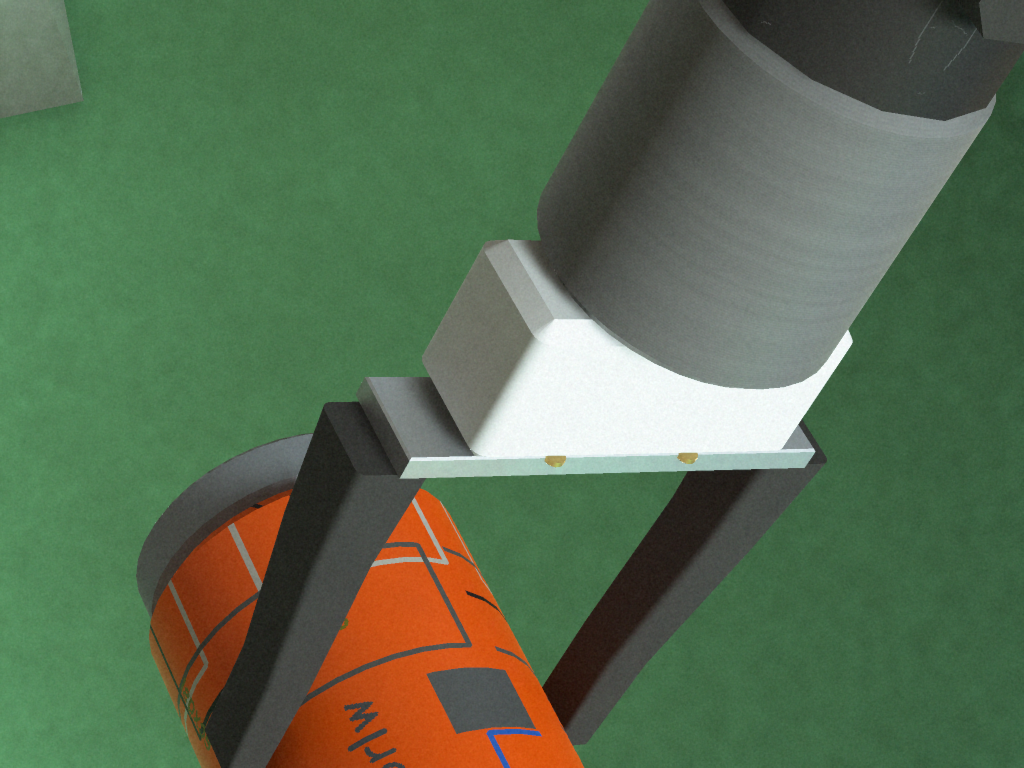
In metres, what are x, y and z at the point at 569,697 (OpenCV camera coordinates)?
(0.013, 0.073, 0.690)

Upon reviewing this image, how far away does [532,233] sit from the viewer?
189.2cm

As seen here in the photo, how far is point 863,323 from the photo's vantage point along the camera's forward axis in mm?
1871

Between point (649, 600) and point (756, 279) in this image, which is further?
point (649, 600)

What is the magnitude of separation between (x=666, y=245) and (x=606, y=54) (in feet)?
4.569

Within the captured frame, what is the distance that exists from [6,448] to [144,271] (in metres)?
0.143

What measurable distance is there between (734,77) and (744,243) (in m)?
0.033

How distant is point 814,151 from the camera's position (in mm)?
532

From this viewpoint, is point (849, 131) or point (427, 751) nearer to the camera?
point (849, 131)

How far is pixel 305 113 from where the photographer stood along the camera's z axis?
1.919 meters

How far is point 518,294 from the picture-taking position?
570 millimetres

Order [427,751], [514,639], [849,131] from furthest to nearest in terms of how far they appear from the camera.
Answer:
[514,639] → [427,751] → [849,131]

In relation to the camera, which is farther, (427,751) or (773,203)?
(427,751)

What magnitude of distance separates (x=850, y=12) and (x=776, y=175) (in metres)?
0.035

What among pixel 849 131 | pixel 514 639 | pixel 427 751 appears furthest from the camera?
pixel 514 639

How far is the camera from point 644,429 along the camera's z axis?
599 mm

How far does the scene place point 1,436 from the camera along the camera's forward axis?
6.073 feet

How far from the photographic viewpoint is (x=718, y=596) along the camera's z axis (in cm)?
181.6

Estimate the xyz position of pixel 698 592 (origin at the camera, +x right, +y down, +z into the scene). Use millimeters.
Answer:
(42, 47, 668)

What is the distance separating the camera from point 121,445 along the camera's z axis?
184.9 centimetres

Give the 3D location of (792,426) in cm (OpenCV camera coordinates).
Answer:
(5.9, 0.9, 62.1)

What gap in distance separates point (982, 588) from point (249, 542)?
1.196m

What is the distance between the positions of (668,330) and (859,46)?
2.77 inches
